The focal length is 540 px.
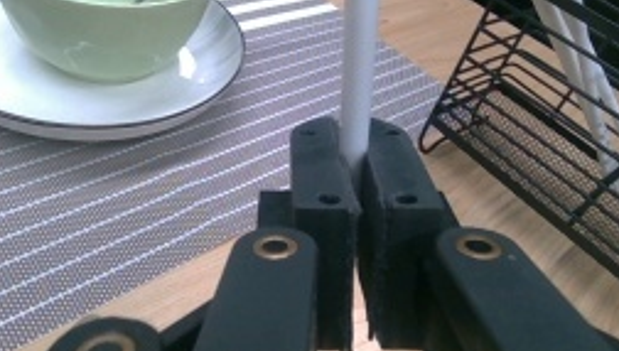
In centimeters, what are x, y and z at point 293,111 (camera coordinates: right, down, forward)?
(-1.1, -4.1, 34.1)

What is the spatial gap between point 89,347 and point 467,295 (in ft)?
0.142

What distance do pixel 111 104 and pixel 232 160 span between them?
7.4 cm

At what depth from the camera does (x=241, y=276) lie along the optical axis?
67mm

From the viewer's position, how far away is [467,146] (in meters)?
0.308

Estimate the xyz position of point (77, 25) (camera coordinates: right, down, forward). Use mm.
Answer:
(-112, -72, 248)

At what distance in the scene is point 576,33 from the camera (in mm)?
252

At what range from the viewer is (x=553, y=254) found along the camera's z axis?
309mm

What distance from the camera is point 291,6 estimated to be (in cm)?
43.9

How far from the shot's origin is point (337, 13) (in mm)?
449

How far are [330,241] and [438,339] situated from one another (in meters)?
0.021

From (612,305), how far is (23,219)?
0.298 metres

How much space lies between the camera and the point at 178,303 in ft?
0.754

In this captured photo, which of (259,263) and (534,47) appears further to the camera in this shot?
(534,47)

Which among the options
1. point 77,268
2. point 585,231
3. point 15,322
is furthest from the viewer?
point 585,231

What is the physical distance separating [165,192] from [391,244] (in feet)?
0.676

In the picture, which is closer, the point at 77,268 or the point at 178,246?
the point at 77,268

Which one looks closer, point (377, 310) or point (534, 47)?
point (377, 310)

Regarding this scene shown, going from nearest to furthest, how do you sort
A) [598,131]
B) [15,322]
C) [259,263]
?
[259,263] < [15,322] < [598,131]

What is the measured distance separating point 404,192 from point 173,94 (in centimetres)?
25.2

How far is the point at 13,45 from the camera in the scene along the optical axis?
303mm

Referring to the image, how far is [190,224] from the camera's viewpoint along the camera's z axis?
0.259 meters

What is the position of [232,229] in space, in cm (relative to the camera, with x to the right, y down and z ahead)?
(-3.8, 2.6, 26.4)
